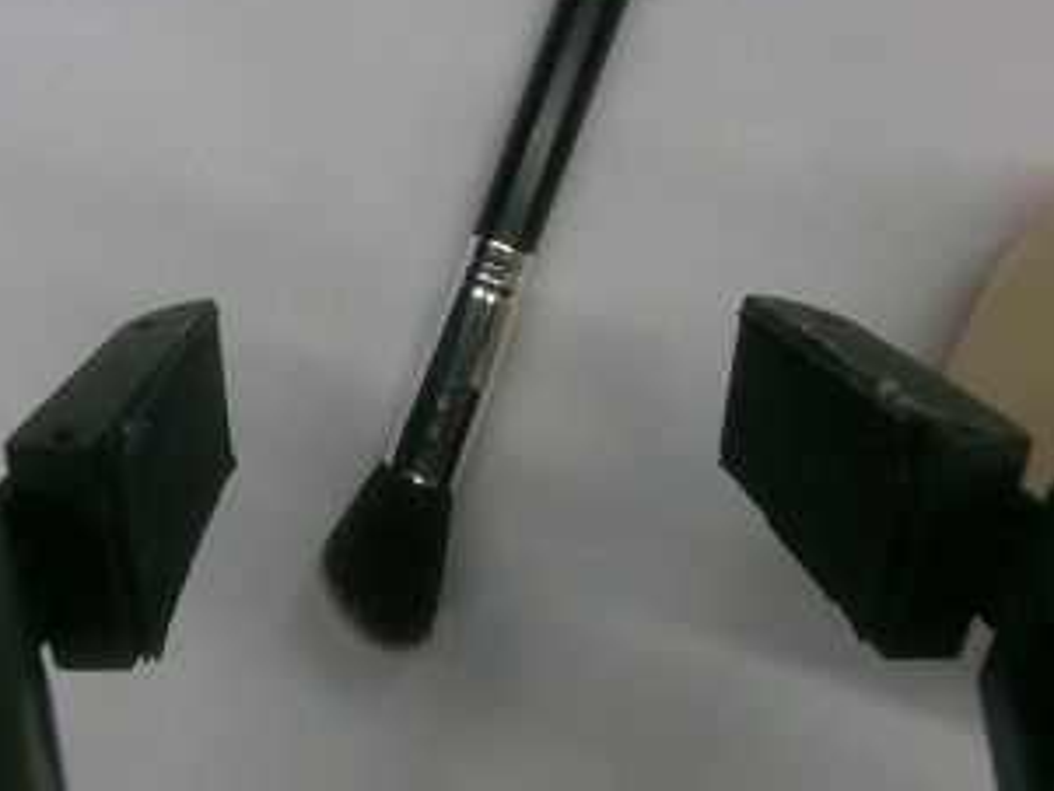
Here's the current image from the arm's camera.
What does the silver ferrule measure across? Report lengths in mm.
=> Just about 11 mm.
